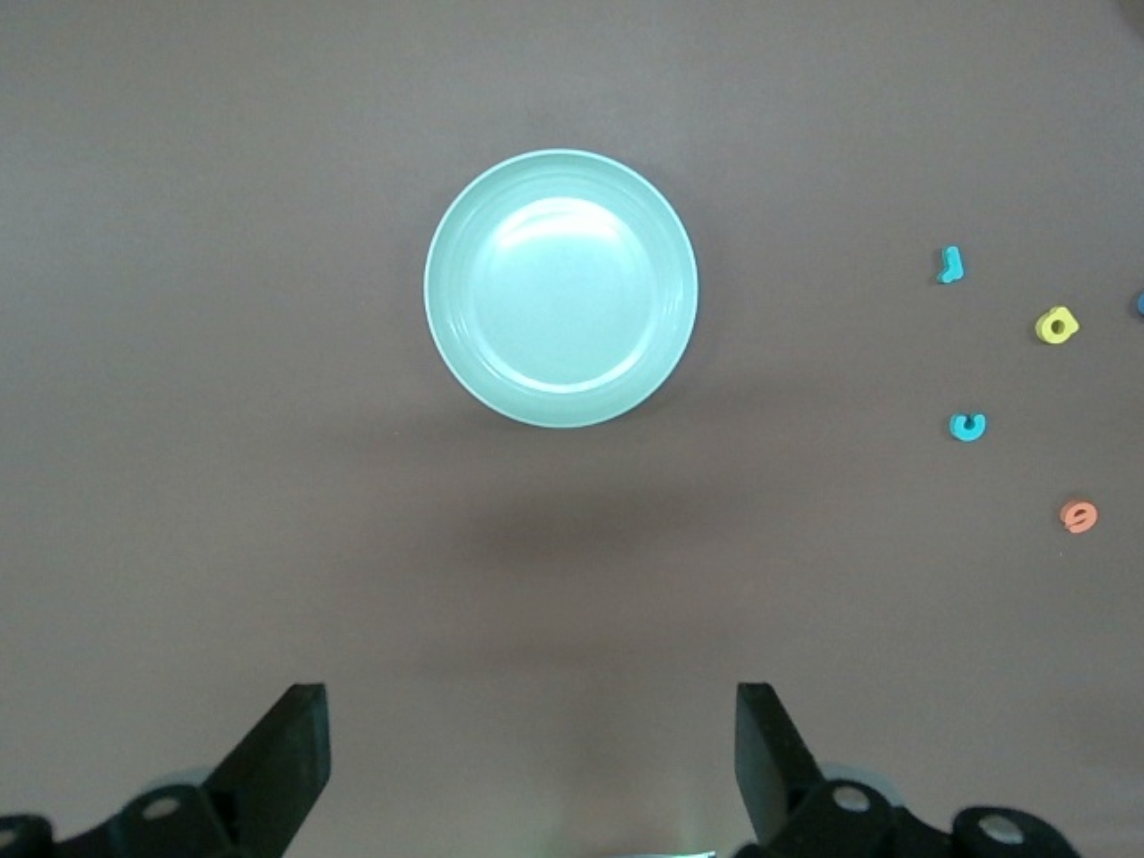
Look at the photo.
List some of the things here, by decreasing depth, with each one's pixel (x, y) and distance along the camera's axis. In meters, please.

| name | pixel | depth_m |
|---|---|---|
| blue plastic letter | [966, 428] | 0.546 |
| yellow plastic letter | [1055, 326] | 0.530 |
| turquoise plate | [562, 285] | 0.515 |

